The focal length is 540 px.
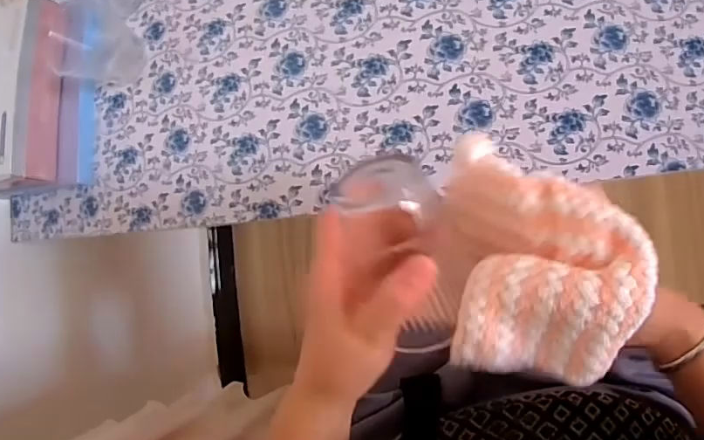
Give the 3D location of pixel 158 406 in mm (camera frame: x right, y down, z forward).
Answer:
(-199, 190, 495)

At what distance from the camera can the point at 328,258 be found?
11.20 inches

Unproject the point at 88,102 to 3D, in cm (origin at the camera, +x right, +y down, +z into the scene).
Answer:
(-28.8, -11.9, 51.9)

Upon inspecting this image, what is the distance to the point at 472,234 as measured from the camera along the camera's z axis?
30.9 cm

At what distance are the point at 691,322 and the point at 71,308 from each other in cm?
73.0

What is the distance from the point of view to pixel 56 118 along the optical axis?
1.636ft

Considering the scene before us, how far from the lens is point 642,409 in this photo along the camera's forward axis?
341 millimetres

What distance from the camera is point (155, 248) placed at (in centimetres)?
84.4

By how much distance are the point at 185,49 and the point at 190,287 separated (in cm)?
57.7

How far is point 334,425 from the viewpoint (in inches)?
11.84

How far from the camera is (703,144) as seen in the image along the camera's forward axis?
14.07 inches

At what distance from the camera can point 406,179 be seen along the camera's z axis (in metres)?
0.272

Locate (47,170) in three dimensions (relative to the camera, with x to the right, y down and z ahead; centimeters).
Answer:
(-32.0, -4.4, 49.3)

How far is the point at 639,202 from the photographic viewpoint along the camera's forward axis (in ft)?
3.052
